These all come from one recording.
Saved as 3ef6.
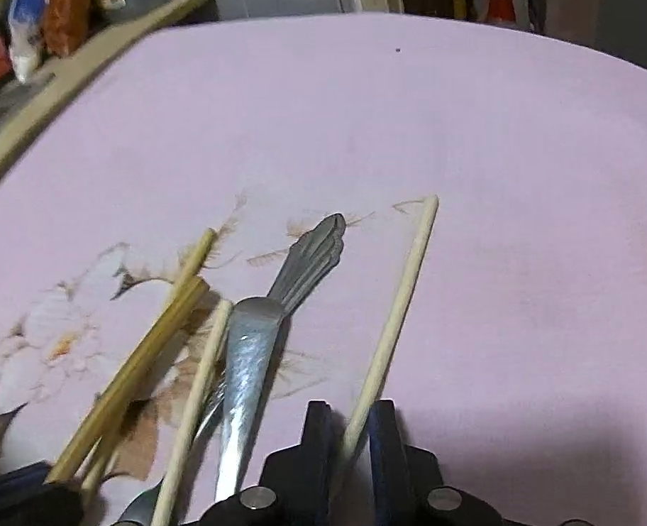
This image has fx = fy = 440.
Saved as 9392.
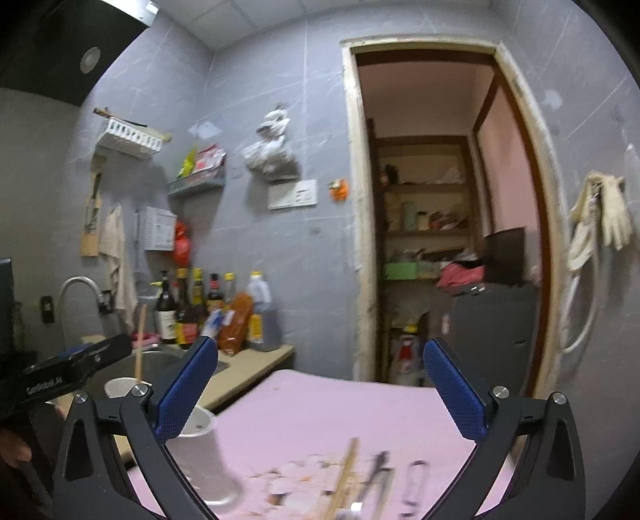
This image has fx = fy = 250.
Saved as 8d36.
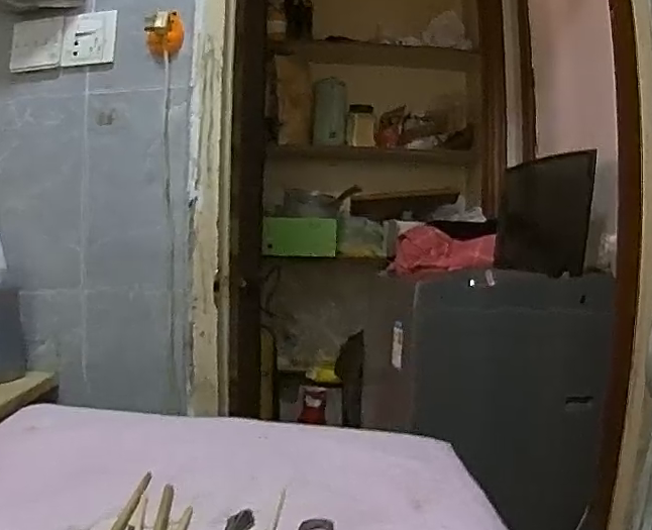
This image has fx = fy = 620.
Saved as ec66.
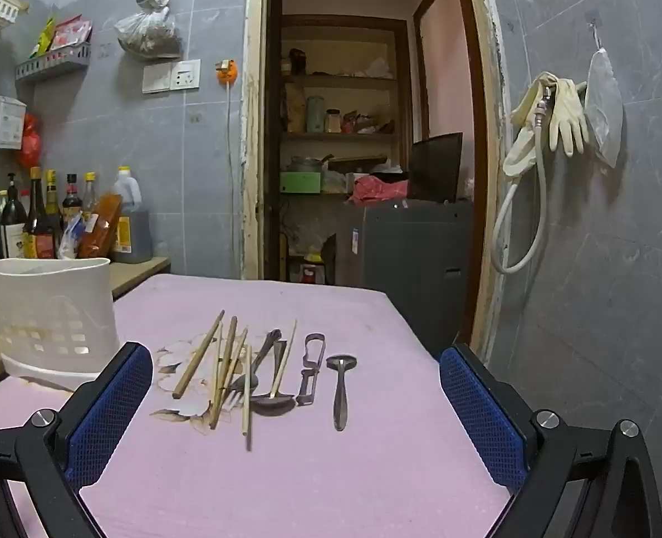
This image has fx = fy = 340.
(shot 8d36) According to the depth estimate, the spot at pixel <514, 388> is 1265 mm from the camera.
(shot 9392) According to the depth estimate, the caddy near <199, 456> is 160 mm from the camera.
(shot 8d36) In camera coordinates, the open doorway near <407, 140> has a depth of 2182 mm.
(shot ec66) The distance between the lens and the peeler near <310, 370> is 359 mm.
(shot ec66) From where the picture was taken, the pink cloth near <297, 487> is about 202 mm away.
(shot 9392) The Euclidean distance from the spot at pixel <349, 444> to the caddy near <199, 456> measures 231 mm.
